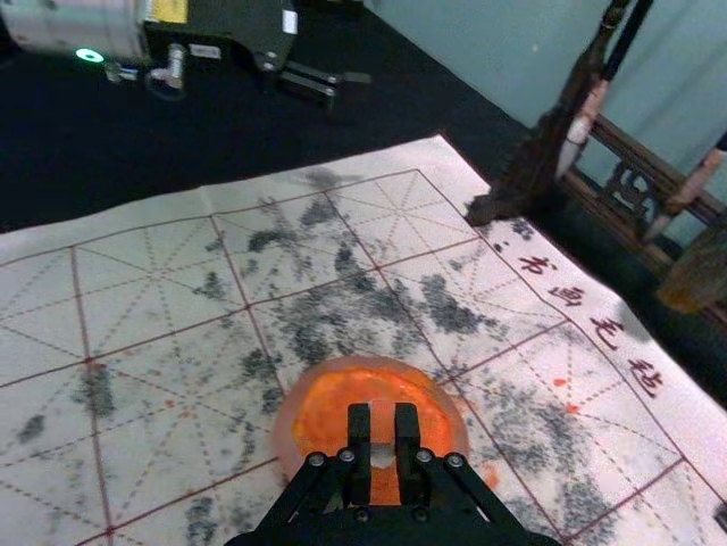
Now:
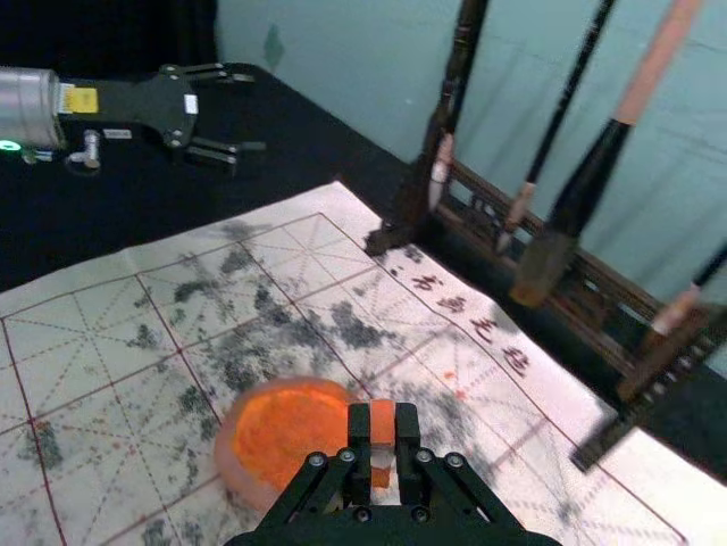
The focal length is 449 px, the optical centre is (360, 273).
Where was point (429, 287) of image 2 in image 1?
[540, 270]
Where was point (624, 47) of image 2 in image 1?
out of view
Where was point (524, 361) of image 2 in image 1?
[656, 378]
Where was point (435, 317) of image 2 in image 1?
[546, 308]
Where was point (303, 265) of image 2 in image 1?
[394, 226]
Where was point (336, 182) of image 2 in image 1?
[438, 136]
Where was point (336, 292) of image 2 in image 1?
[429, 263]
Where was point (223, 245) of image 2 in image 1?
[306, 193]
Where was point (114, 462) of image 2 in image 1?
[165, 422]
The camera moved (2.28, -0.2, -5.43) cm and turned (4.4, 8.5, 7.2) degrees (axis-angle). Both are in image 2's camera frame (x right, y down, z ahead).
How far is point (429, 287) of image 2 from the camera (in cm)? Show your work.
Match in image 1: (540, 270)
Lens distortion: small
Without the rotation = (540, 270) rotated by (-4.4, -8.5, -7.2) degrees = (467, 286)
Shift in x = 467 − 429 = 38 px
Pixels from centre = 467 − 360 = 107 px
Depth = (focal length × move right − pixels from centre × move ahead) ÷ shift = (449 × 2.28 − 107 × (-5.43)) ÷ 38 = (1023.72 − (-581.01)) ÷ 38 = 1604.73 ÷ 38 = 42.2 cm
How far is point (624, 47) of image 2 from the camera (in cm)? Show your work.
Match in image 1: out of view, so can't triangulate
Depth by eye ≈ 35.3 cm
